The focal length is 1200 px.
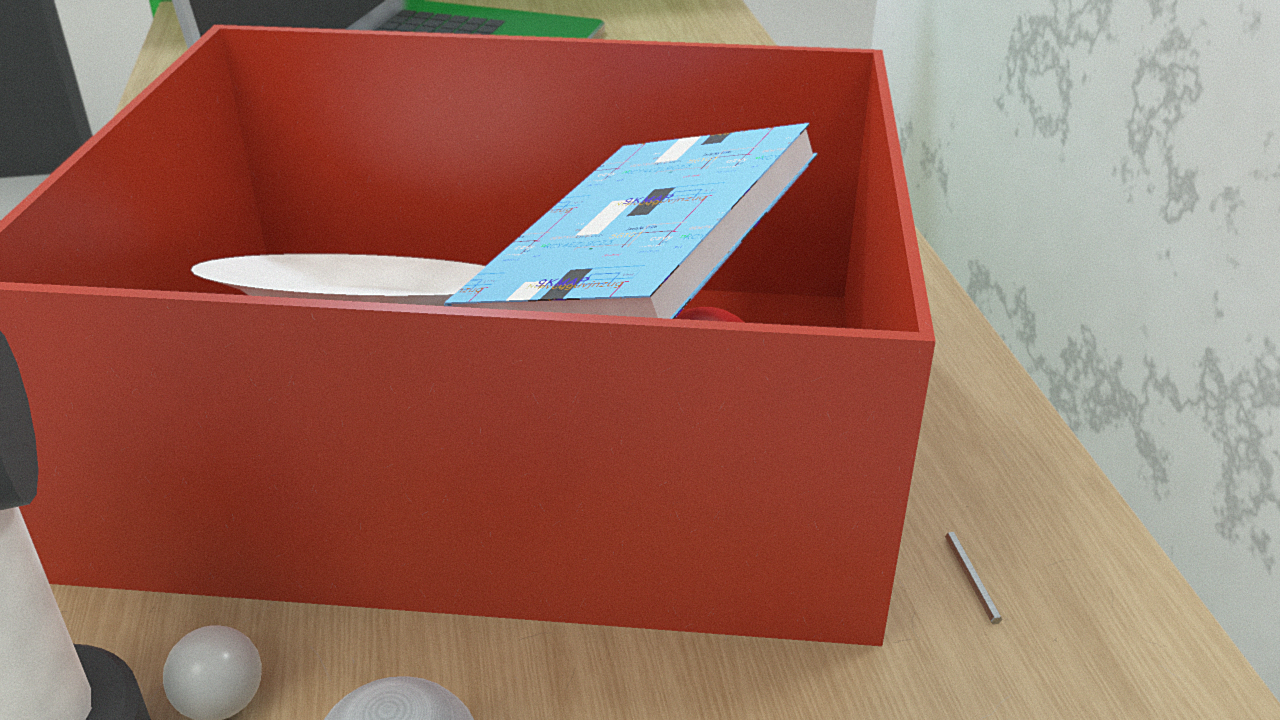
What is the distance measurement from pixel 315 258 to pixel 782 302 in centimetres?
29.5

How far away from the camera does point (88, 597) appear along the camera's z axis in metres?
0.576

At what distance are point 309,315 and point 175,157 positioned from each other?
0.259 m

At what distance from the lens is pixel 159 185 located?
66.0 cm

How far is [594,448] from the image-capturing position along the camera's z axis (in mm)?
501

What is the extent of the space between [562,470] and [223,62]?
0.387 m

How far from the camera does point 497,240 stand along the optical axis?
2.594 ft

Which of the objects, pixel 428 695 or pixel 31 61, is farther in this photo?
pixel 31 61

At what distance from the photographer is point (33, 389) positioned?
51.2 cm

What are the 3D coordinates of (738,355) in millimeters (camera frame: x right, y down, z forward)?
(38, -2, 467)

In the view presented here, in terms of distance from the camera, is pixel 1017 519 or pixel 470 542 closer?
pixel 470 542

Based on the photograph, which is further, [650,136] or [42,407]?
[650,136]

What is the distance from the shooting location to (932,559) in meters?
0.598

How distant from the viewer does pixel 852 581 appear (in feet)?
1.741

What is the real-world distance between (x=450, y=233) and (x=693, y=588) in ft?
1.129

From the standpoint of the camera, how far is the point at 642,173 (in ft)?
2.074

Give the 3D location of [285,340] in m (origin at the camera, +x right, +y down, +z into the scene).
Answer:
(-0.142, -0.008, 0.484)
